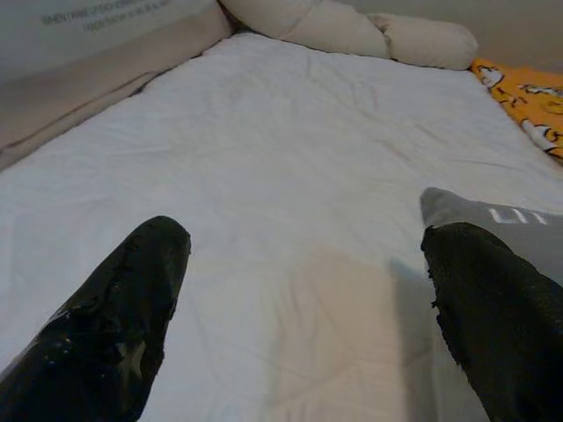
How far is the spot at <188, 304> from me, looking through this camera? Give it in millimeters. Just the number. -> 296
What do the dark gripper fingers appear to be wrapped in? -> Shiny black tape or plastic
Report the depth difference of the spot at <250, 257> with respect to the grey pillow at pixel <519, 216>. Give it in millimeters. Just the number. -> 92
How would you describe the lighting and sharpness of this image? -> Dim and slightly blurry
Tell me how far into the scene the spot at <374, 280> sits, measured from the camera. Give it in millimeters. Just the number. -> 344
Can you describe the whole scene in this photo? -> Two dark gripper fingers reach in over a pale, quilted fabric surface that looks like bedding. Soft, pillow-like items lie along the far edge and at the left, and an orange patterned cloth item is at the upper right. A pale grey item with white marks sits behind the right finger.
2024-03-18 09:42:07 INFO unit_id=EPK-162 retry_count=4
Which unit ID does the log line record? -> The log line records the unit ID EPK-162.
